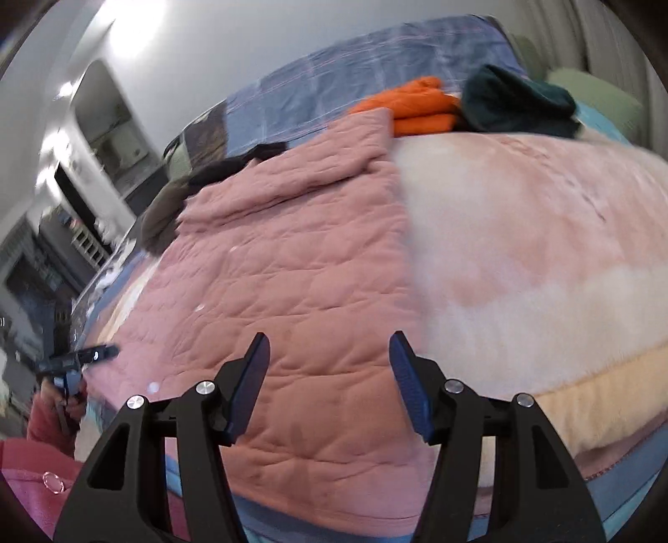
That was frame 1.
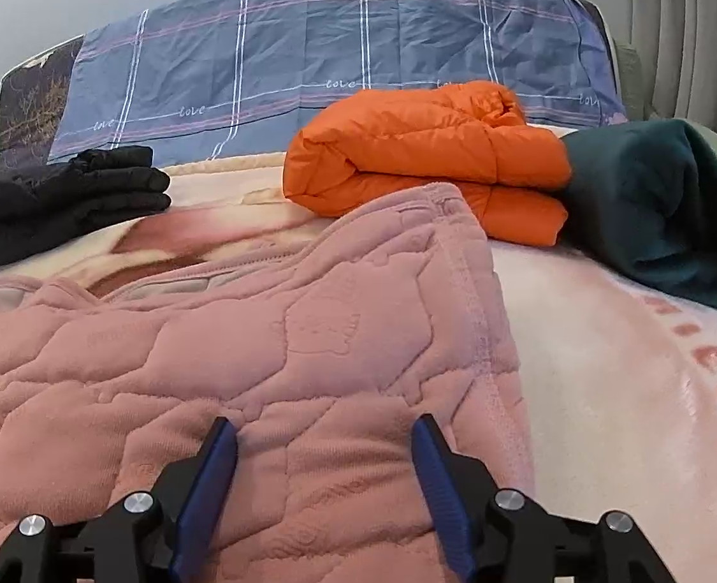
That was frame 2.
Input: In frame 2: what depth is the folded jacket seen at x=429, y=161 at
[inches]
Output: approx. 10.2 inches
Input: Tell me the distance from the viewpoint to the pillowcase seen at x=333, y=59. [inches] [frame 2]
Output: approx. 32.6 inches
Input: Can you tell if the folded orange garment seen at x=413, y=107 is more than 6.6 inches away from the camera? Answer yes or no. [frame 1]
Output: yes
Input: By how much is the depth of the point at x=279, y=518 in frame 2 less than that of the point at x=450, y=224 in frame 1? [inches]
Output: 5.3 inches
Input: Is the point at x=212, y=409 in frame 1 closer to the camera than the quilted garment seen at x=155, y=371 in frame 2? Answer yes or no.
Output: yes
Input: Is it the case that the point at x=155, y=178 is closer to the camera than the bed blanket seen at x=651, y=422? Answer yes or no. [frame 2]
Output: no
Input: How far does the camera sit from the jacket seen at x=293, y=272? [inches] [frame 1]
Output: approx. 9.9 inches
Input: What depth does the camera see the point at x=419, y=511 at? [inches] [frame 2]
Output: approx. 3.6 inches
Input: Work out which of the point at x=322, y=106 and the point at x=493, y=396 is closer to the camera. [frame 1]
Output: the point at x=493, y=396
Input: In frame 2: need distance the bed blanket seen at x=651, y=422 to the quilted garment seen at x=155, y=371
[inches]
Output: approx. 8.5 inches
